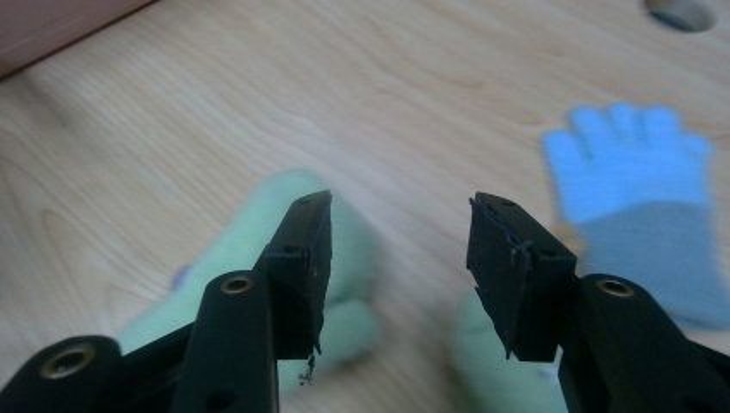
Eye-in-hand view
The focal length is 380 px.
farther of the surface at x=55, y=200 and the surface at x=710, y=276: The surface at x=55, y=200
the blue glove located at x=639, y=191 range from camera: 7.3 inches
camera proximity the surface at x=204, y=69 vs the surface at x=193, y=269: The surface at x=193, y=269
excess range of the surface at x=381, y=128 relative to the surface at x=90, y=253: 1.6 inches
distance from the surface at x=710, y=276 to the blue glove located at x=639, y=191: 1.8 inches
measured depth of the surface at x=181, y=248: 7.1 inches
